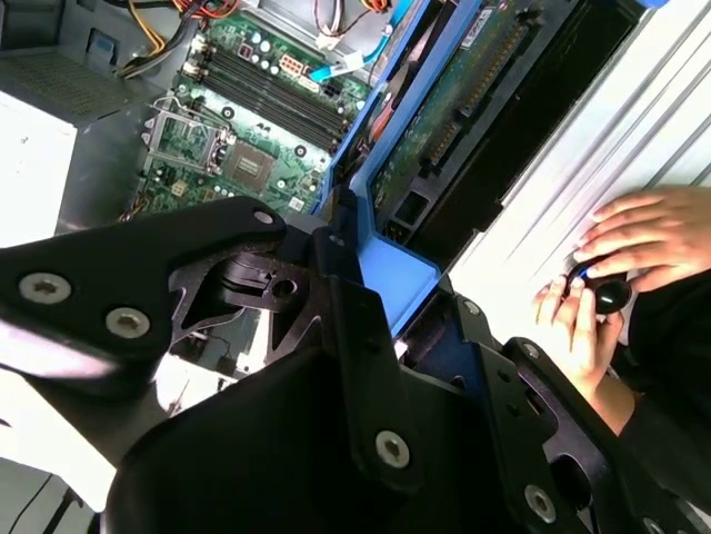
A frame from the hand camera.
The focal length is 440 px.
Answer this for the image: the disk near 439,124 closer to the camera than the small dark knob near 611,294? True or false?
True.

Which is at less depth: the spot at 479,325 or the motherboard near 239,124?
The spot at 479,325.

What distance is the spot at 38,67 from the camera at? In millimetres, please.
316 mm.

